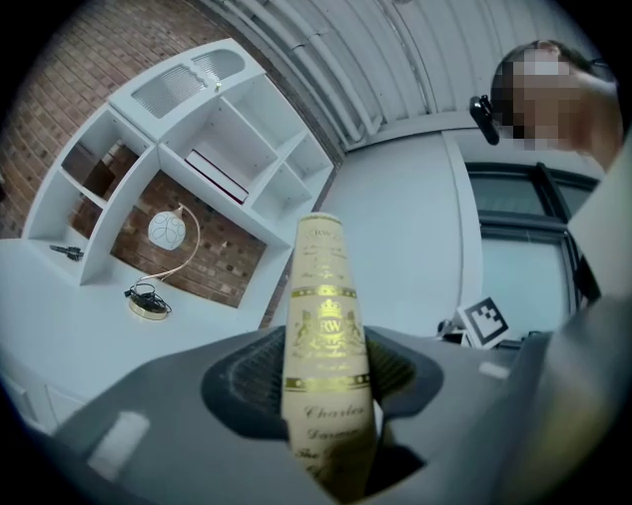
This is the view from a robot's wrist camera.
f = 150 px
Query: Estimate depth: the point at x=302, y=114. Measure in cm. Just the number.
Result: 108.6
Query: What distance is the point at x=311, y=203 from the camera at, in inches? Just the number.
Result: 33.5
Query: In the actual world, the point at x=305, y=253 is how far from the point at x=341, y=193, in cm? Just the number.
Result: 134.7
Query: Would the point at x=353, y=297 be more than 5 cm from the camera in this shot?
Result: yes
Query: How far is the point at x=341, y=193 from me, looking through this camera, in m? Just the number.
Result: 1.315
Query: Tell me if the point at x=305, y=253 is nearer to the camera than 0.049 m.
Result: no
